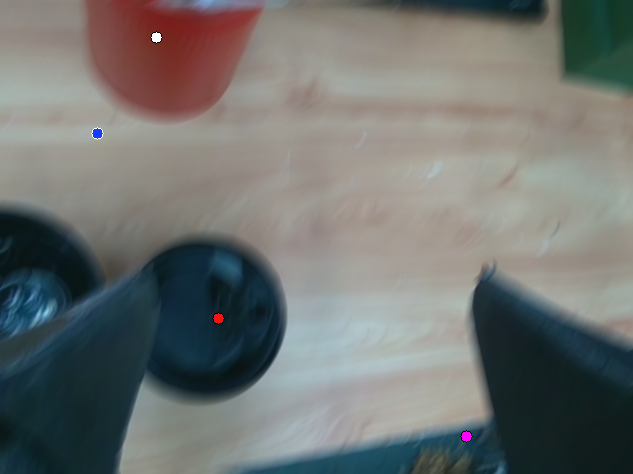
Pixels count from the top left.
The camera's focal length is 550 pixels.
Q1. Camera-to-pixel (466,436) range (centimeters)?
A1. 45.7 centimeters

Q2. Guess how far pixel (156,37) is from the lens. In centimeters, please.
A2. 28.0 centimeters

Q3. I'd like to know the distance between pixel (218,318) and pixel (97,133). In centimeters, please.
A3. 16.5 centimeters

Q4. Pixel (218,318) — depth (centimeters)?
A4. 31.9 centimeters

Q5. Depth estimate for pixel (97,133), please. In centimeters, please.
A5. 38.0 centimeters

